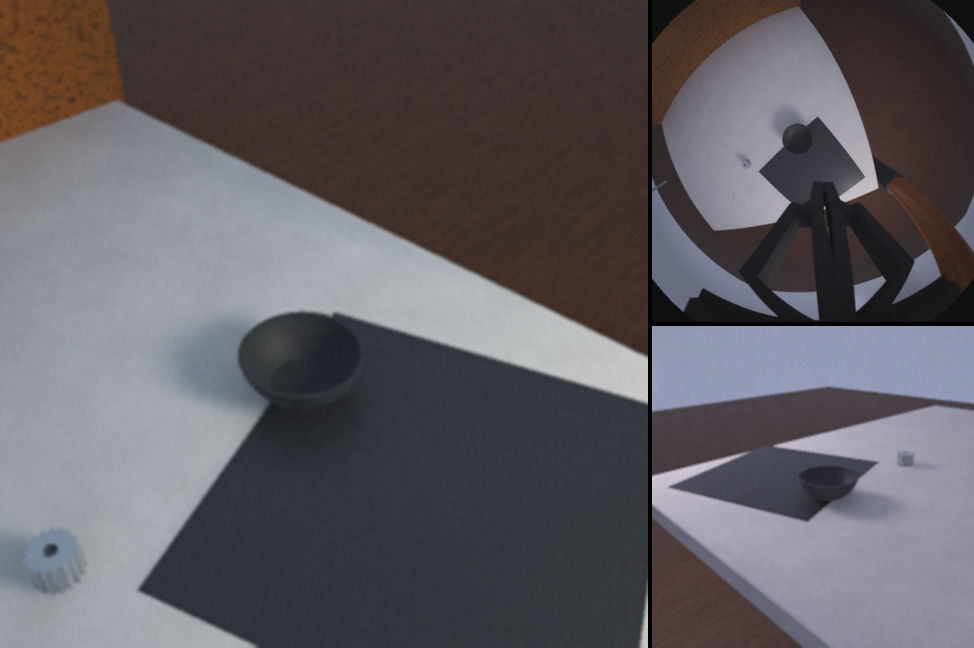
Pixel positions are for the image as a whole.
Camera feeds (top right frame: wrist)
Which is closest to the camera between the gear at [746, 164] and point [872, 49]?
Closer: the gear at [746, 164]
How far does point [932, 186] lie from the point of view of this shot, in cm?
Roughly 116.7 cm.
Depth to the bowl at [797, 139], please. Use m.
Close to 0.371 m.
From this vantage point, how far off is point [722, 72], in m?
Estimated at 0.293 m.
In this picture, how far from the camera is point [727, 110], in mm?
Point [727, 110] sits about 341 mm away.
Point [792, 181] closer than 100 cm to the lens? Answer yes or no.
yes
